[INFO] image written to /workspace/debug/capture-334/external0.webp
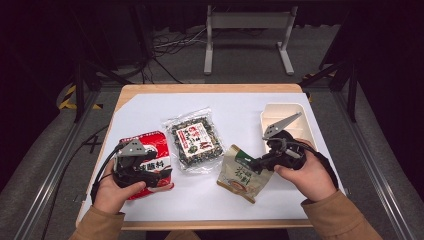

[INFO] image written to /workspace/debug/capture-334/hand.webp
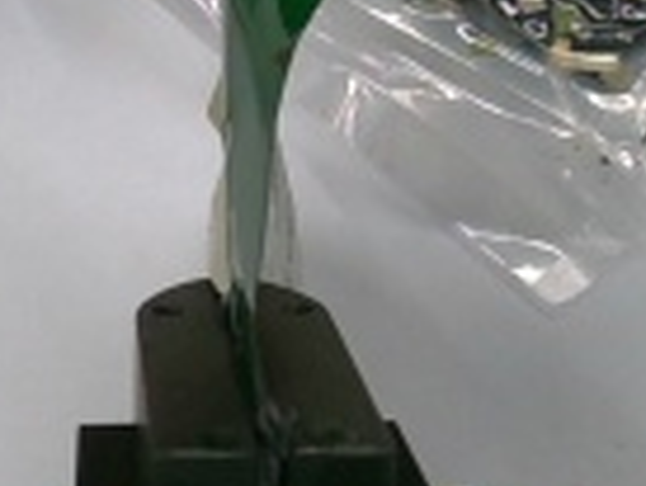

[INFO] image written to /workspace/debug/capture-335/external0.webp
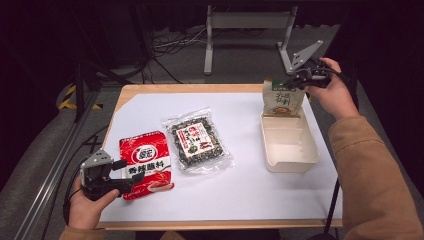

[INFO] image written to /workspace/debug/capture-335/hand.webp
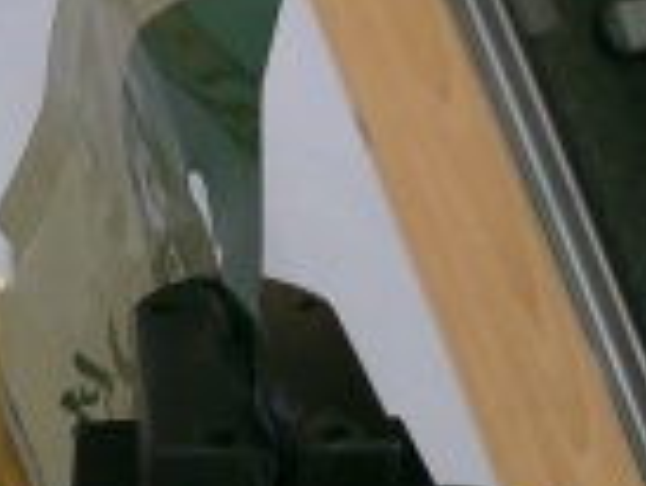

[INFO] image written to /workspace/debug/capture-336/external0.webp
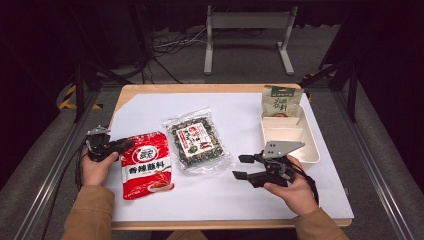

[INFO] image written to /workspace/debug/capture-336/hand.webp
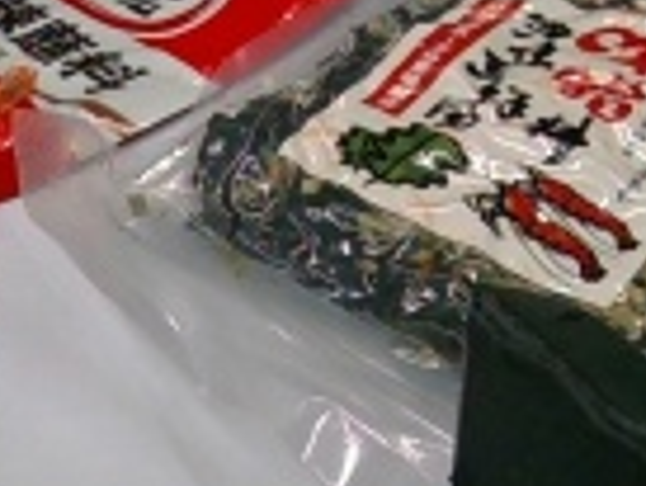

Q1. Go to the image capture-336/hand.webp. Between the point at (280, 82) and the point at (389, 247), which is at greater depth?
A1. the point at (280, 82)

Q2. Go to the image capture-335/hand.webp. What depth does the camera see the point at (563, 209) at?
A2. approximately 135.7 cm

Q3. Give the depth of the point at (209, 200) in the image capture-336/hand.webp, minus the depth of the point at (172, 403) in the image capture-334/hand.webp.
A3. 20.4 cm

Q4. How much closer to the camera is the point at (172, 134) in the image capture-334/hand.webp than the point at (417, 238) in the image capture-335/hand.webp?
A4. 10.8 cm

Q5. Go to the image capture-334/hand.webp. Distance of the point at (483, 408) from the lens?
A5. approximately 24.7 cm

